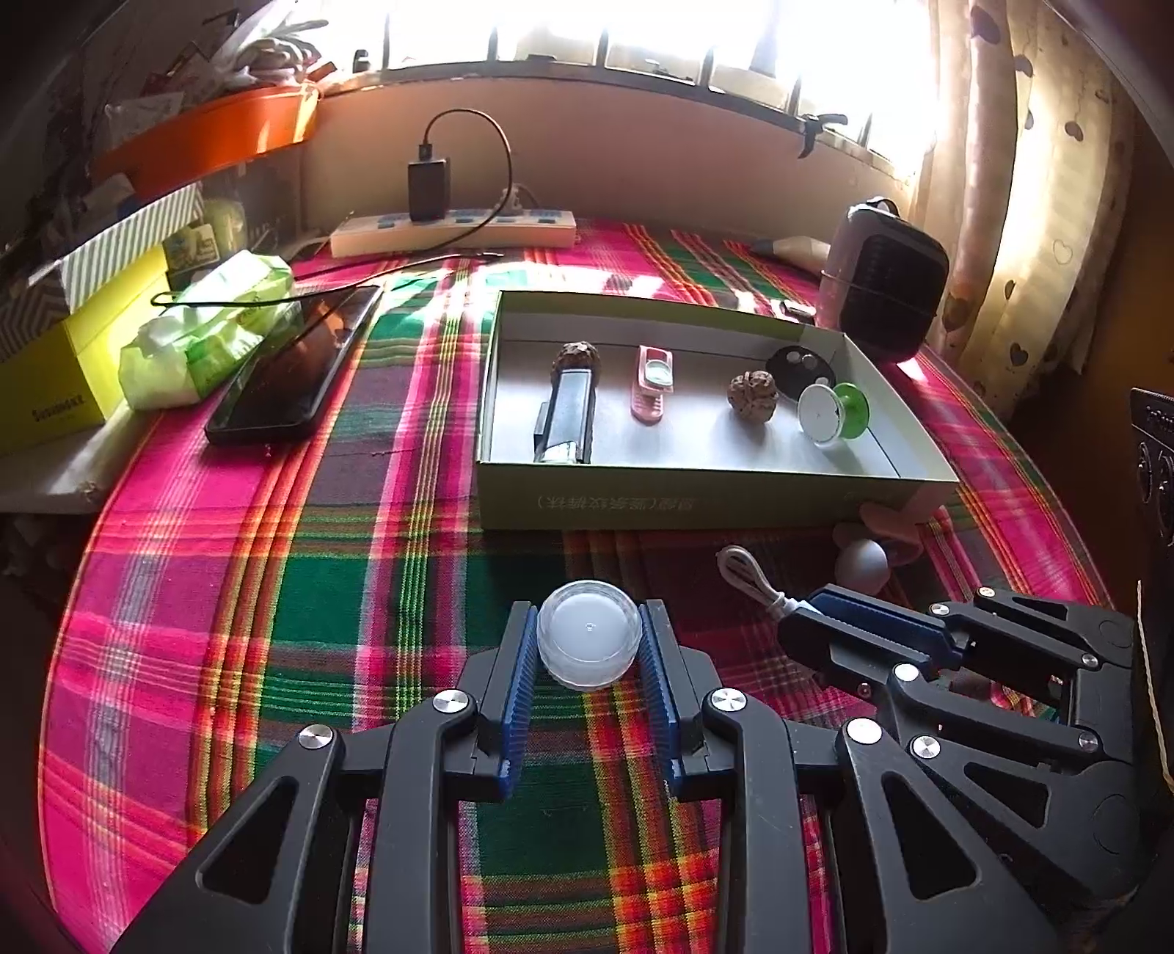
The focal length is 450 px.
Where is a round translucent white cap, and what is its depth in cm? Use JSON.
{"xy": [588, 624], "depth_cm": 11.1}
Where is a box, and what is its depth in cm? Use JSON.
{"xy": [776, 481], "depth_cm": 16.4}
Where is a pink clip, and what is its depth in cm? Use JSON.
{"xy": [654, 362], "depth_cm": 22.4}
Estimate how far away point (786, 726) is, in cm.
7.1
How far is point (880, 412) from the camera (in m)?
0.243
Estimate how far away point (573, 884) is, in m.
0.095
